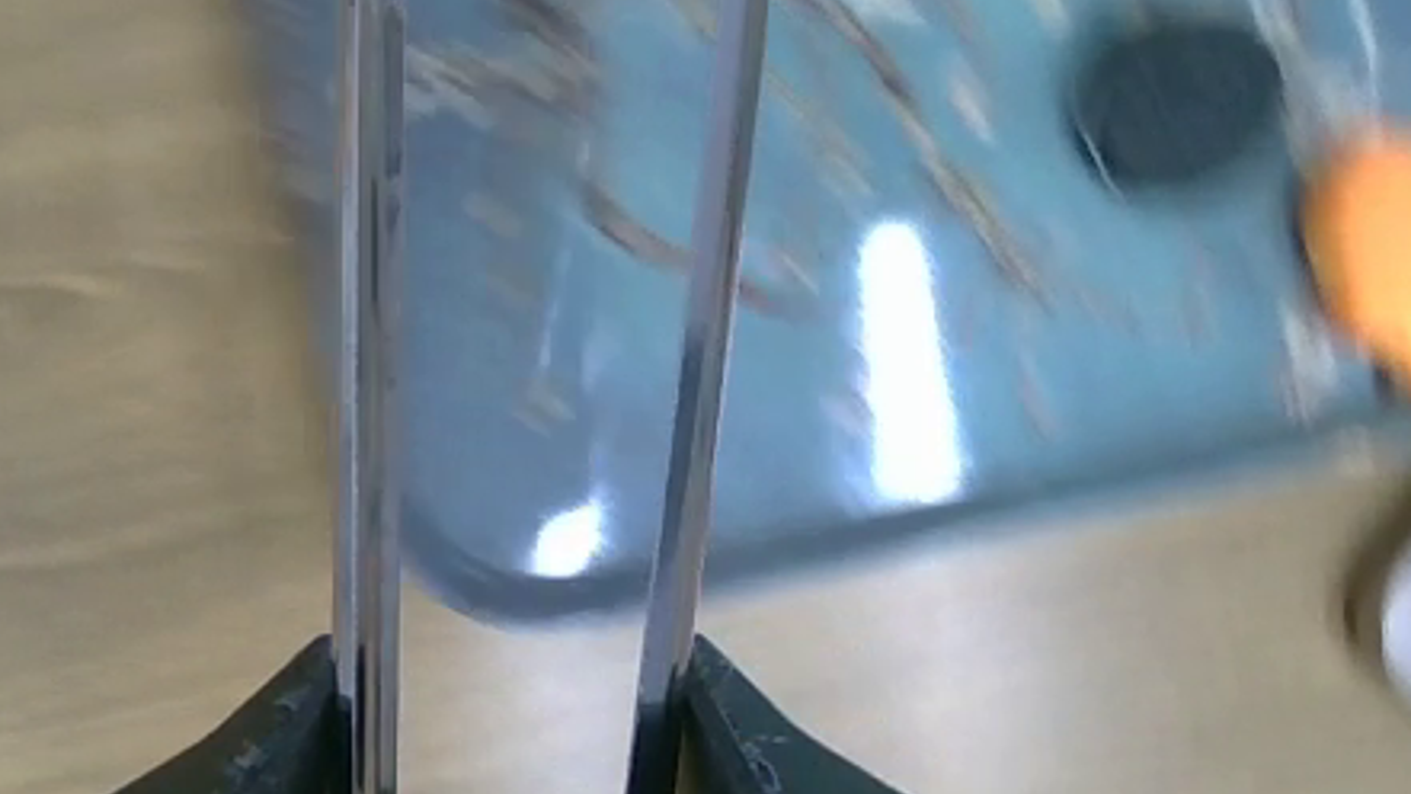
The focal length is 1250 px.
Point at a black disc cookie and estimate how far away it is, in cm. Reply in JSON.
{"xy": [1175, 97], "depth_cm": 29.3}
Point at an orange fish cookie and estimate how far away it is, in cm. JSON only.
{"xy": [1396, 289], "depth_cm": 29.8}
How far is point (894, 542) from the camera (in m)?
0.307
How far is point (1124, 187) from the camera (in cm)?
29.6
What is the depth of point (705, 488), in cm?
31.2
